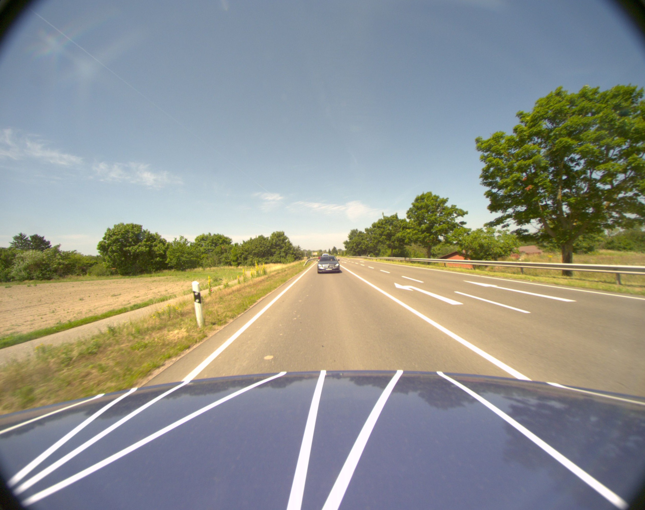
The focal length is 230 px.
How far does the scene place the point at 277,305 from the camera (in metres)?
7.60

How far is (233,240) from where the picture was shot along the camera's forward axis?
238 ft

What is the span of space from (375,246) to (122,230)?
56.7 meters

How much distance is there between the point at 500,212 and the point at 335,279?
34.6 feet

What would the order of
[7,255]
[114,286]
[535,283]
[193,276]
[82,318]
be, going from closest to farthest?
[535,283] < [82,318] < [114,286] < [193,276] < [7,255]

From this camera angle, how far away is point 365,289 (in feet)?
33.3

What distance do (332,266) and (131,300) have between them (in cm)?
1608

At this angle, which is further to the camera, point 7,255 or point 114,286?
point 7,255

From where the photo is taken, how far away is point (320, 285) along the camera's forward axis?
40.8ft

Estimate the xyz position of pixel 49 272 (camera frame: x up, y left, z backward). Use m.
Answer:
(-3.19, 57.24, -47.23)

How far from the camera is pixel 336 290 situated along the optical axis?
10.3 metres

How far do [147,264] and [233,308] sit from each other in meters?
55.7

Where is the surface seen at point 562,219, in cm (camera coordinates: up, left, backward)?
(200, -1264, -1200)

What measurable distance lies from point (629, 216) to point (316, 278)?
49.7ft

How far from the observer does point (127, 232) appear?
47629 millimetres

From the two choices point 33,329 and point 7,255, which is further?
point 7,255

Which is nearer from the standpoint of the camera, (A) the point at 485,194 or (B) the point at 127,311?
(B) the point at 127,311

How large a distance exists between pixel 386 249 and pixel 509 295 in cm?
4771

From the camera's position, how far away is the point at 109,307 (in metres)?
15.2

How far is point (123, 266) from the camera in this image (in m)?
48.5

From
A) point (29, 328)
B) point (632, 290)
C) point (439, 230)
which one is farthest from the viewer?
point (439, 230)

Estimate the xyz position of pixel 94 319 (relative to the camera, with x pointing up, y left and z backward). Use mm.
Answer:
(-3073, 11389, -11248)

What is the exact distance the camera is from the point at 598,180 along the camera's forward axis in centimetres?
1080
